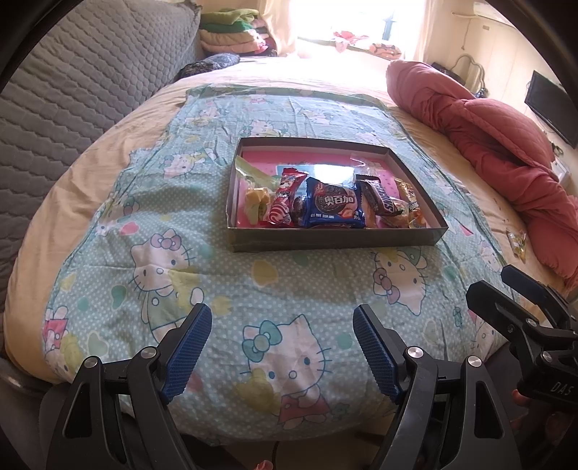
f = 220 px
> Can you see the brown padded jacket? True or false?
False.
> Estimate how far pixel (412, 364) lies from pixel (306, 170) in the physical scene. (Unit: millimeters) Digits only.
336
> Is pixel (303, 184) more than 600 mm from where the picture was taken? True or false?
False.
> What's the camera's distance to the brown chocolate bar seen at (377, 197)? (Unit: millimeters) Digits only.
261
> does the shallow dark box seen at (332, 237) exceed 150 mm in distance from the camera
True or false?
True.
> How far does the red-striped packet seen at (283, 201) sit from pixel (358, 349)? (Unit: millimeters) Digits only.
183
